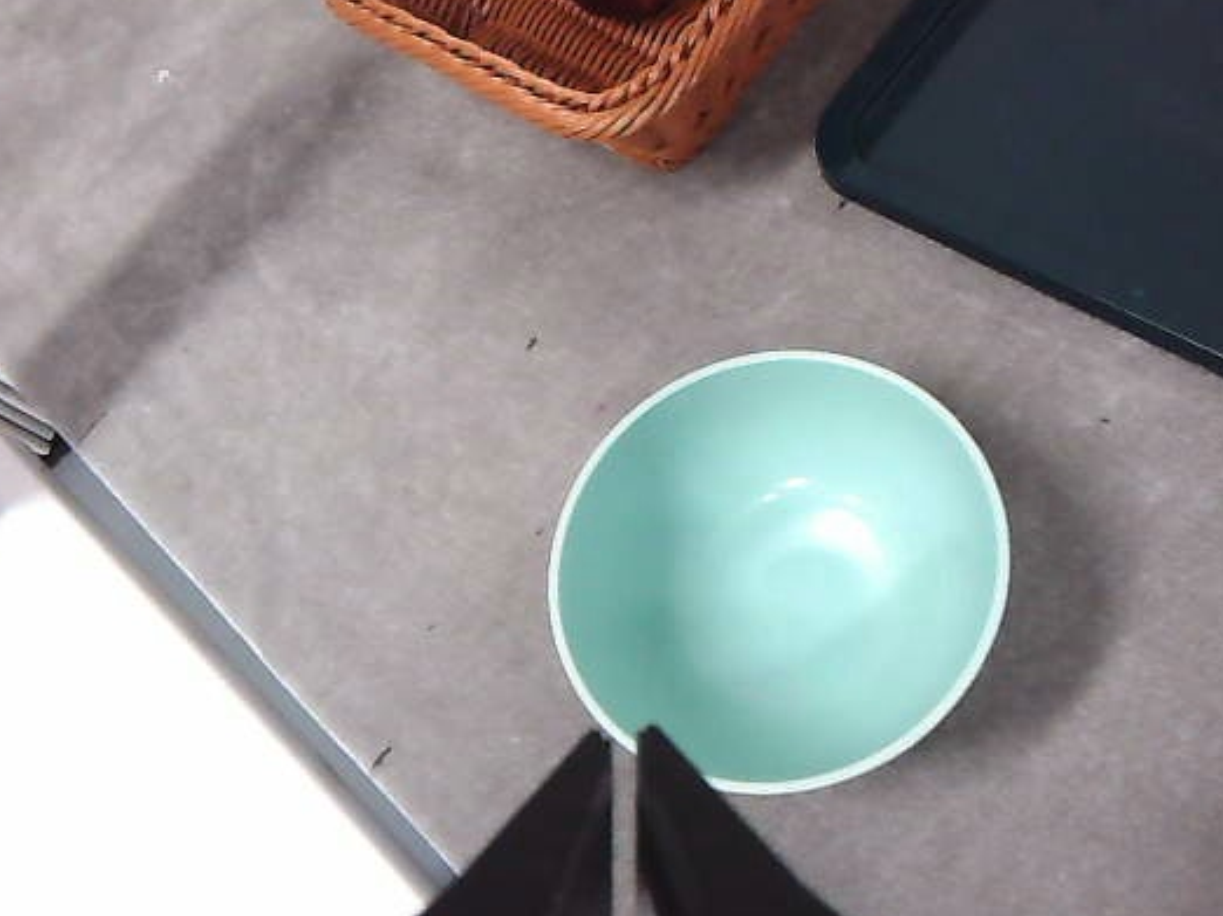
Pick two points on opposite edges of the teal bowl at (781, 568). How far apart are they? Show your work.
Physical span ~ 10.7 cm
Opposite edges: (576, 482), (985, 657)
Apparent span = sqrt((985 - 576)**2 + (657 - 482)**2) = 445 px
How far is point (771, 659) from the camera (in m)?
0.307
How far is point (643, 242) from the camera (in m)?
0.391
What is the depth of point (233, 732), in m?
0.376
